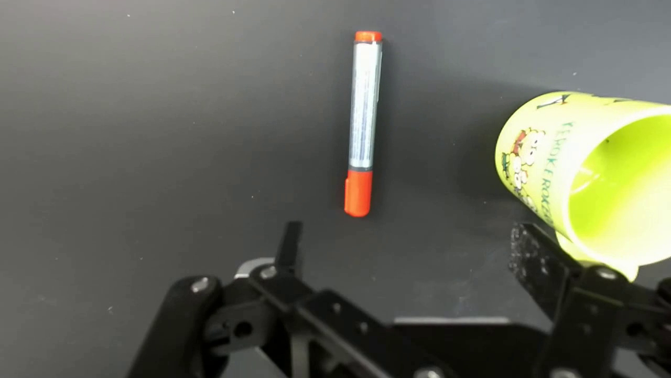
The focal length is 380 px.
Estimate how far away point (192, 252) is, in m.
0.317
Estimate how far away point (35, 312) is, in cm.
33.7
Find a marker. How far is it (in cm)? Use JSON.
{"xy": [367, 64], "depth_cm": 25.1}
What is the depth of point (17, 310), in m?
0.336
